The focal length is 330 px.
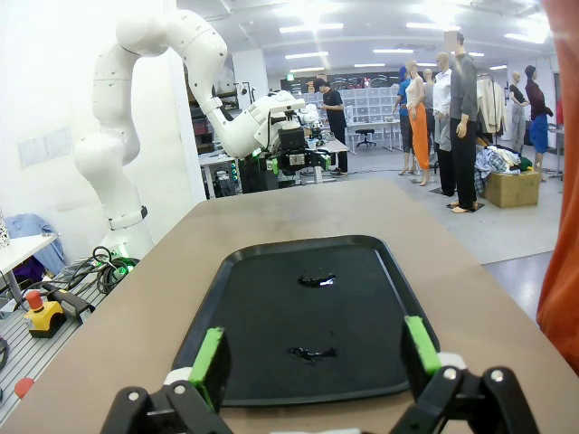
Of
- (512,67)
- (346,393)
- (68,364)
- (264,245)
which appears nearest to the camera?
(346,393)

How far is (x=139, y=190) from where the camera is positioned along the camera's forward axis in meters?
1.892

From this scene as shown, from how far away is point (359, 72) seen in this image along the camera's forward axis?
494.7 cm

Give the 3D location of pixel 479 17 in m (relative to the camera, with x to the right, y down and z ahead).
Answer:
(2.638, -2.829, 3.217)

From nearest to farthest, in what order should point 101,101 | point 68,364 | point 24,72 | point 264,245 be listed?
point 68,364 → point 264,245 → point 101,101 → point 24,72

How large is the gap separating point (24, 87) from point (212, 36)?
2017 millimetres

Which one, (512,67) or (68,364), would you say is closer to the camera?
(68,364)

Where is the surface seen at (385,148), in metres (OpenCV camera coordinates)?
(1.815, -1.394, 5.529)

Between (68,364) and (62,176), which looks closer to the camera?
(68,364)

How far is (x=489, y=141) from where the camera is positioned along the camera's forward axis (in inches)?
139.07

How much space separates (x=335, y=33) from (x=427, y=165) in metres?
2.498

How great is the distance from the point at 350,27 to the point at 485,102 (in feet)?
7.354

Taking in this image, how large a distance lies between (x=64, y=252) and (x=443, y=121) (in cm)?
378.4

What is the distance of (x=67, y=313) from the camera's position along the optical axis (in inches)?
24.98

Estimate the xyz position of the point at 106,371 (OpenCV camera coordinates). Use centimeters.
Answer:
(-19.6, 15.9, 30.5)

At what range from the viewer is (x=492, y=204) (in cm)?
291.2

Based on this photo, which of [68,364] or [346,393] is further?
[68,364]

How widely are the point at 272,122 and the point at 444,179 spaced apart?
130.21 inches

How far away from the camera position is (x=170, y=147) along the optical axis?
1807 millimetres

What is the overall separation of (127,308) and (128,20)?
2.131ft

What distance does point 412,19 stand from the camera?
369.9 cm

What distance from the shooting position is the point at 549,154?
3843 millimetres

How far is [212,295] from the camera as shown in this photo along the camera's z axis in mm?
422
